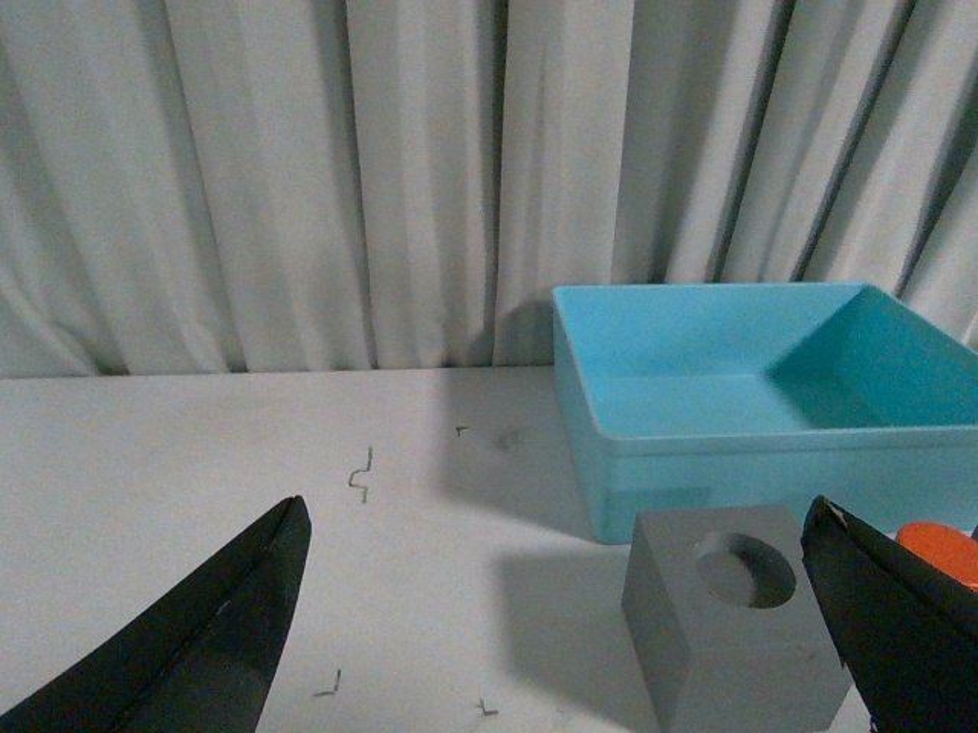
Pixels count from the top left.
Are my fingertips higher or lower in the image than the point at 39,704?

Higher.

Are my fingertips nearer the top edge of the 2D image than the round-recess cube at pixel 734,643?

Yes.

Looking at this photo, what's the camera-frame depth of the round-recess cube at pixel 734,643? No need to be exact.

272 mm.

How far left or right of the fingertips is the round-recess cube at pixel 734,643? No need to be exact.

Right by 101 mm.

